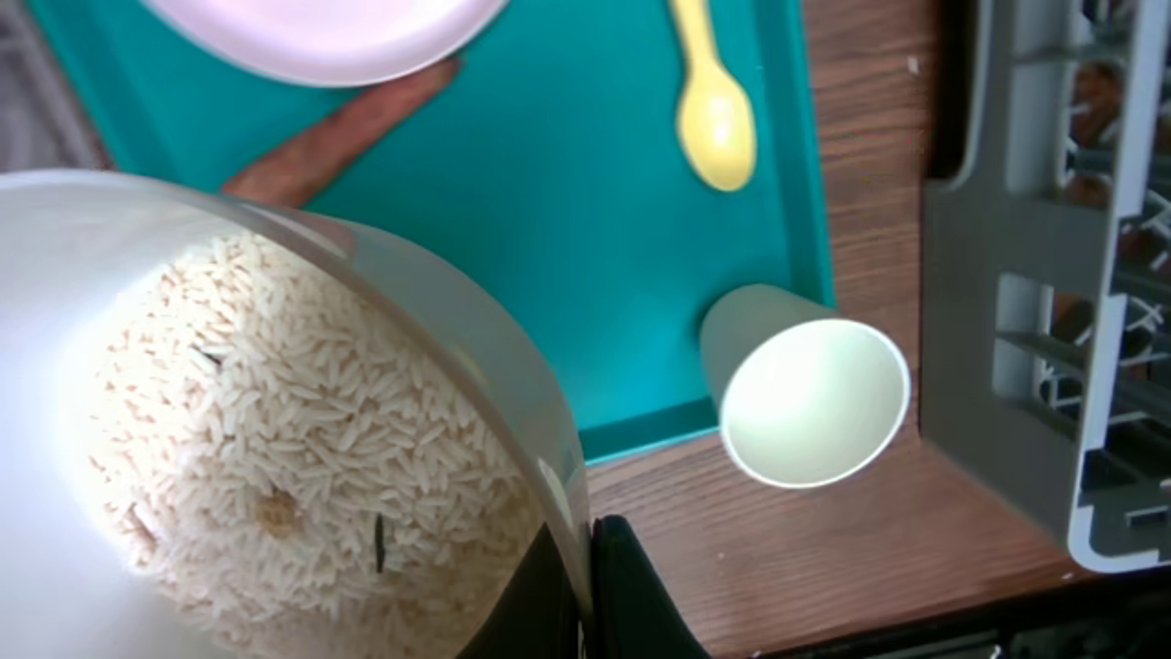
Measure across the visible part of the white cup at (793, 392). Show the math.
Actual span ~ 7.6 cm
Opposite edges: (758, 478), (828, 310)
Span in pixels = sqrt((828 - 758)**2 + (478 - 310)**2) = 182 px
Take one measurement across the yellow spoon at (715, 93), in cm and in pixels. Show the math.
Actual span ~ 2.7 cm
Opposite edges: (683, 97), (743, 91)
Span in pixels = sqrt((743 - 683)**2 + (97 - 91)**2) = 60 px
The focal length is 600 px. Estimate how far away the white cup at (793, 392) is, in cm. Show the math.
Depth = focal length * actual span / span in pixels = 600 * 7.6 / 182 = 25.1 cm
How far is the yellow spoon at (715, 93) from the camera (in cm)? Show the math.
Depth = focal length * actual span / span in pixels = 600 * 2.7 / 60 = 27.0 cm
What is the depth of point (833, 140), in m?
0.287
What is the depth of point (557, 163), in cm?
28.1
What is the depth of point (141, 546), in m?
0.112
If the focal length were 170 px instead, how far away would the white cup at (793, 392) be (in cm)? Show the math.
Depth = focal length * actual span / span in pixels = 170 * 7.6 / 182 = 7.1 cm
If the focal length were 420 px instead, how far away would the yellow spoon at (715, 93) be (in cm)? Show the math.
Depth = focal length * actual span / span in pixels = 420 * 2.7 / 60 = 18.9 cm
